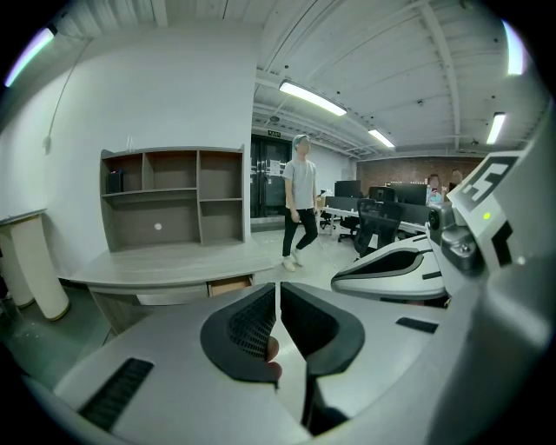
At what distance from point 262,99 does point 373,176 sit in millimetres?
4748

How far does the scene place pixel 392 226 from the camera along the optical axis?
1089 millimetres

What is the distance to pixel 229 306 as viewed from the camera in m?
0.068

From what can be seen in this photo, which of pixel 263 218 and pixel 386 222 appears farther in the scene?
pixel 263 218

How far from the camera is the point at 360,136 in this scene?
311.5 cm

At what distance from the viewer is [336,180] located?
4.554 meters

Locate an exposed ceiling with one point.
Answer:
(392, 62)

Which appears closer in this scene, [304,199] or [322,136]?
[304,199]

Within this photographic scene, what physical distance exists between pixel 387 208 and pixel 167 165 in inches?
71.98

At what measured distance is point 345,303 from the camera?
66 millimetres

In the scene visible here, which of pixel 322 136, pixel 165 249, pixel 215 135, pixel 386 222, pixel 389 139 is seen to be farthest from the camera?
pixel 322 136

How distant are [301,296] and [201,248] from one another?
74.5 centimetres

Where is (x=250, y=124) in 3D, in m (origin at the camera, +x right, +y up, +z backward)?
(-0.183, 0.665, -0.785)

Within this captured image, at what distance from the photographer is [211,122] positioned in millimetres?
671

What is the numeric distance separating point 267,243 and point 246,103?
2.290 m

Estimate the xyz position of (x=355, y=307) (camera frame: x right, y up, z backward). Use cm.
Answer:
(4.5, -5.0, -6.1)

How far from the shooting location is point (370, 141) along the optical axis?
323.5 centimetres

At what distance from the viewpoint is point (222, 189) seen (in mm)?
784
